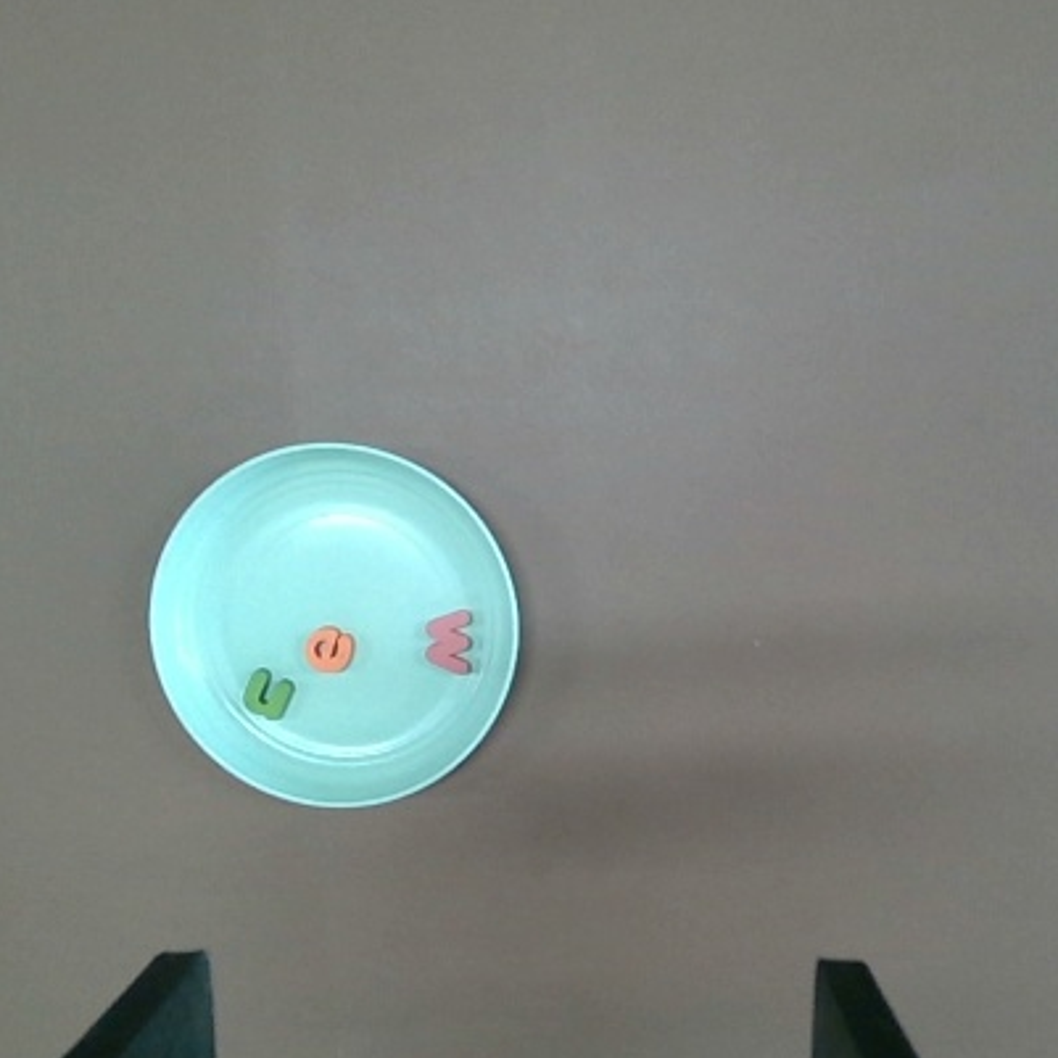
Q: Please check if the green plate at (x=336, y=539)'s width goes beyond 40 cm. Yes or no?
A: no
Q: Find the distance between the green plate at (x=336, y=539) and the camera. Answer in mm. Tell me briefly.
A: The distance between the lens and the green plate at (x=336, y=539) is 563 mm.
